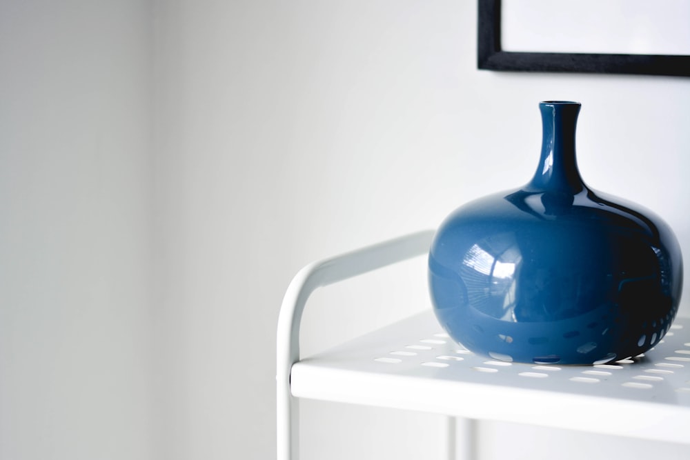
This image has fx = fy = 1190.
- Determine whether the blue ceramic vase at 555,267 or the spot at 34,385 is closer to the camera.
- the blue ceramic vase at 555,267
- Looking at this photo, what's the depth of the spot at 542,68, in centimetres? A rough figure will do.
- about 124cm
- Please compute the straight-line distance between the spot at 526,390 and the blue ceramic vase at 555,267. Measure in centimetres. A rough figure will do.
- about 10cm
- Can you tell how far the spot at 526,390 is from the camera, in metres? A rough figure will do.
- about 0.90m
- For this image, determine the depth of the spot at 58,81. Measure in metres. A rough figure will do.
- about 1.28m
